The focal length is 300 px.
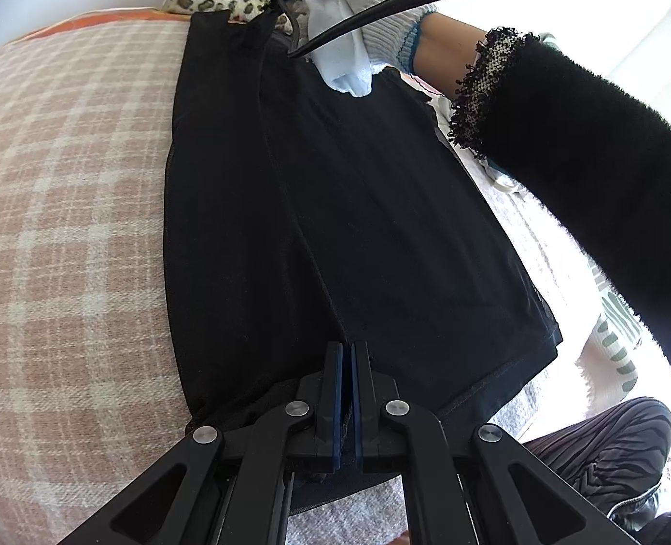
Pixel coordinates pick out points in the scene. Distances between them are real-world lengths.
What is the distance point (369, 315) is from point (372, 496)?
102 mm

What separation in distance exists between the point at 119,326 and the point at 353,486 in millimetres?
131

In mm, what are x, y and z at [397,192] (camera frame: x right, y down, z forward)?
(51, -66, 233)

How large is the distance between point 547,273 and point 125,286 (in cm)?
46.2

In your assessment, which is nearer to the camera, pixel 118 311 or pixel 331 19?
pixel 118 311

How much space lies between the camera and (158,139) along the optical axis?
0.16m

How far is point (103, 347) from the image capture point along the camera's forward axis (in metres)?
0.10

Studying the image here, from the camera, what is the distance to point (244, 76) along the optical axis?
220mm

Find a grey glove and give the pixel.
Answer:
[352,5]

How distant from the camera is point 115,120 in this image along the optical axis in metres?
0.15

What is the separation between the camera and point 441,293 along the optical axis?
0.20m

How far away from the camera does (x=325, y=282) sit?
165mm

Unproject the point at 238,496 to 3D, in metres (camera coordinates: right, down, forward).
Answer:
(-0.020, 0.045, 0.045)

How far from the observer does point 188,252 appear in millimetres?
136

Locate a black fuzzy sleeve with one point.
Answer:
(608, 169)

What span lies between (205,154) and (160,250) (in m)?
0.07

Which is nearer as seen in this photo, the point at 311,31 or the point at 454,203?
the point at 311,31

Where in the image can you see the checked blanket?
(63, 222)

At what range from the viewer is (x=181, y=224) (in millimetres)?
141

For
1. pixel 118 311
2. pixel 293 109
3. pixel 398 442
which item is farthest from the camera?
pixel 293 109
